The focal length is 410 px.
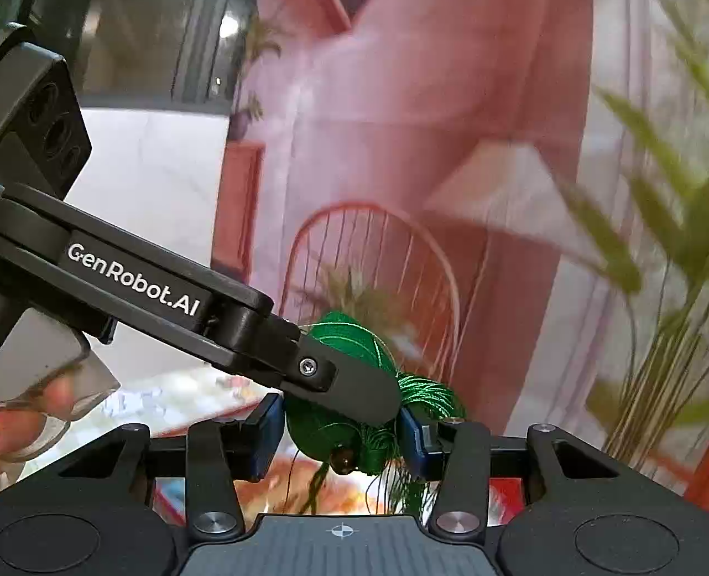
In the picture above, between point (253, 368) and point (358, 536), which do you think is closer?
point (358, 536)

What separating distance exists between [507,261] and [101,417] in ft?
2.023

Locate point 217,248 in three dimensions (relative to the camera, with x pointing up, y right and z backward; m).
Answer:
(0.111, -0.381, -1.102)

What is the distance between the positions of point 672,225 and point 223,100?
1.363 metres

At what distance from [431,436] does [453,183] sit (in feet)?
1.838

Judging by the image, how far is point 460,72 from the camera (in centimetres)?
58.0

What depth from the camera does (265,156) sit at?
93.1 centimetres

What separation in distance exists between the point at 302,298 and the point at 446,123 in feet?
1.510

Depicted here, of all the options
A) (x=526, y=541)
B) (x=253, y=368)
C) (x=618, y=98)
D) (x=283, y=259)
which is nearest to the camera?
(x=526, y=541)

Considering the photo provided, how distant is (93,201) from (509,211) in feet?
3.693

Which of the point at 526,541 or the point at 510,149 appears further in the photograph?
the point at 510,149

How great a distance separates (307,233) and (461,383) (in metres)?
0.434

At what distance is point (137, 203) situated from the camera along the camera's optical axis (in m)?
1.112

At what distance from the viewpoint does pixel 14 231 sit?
72 millimetres

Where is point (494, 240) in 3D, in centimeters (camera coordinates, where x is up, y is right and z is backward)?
(6.8, 20.2, -56.9)

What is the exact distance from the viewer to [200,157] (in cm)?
116.0

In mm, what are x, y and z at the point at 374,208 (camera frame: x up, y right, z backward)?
(140, 36, -718)

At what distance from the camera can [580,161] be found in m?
0.469

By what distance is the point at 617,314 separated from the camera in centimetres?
45.0

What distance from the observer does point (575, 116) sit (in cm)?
46.5

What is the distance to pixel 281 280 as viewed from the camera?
2.986 ft

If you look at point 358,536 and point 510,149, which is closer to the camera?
point 358,536

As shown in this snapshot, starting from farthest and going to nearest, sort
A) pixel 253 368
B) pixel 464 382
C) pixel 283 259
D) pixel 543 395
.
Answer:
1. pixel 283 259
2. pixel 464 382
3. pixel 543 395
4. pixel 253 368
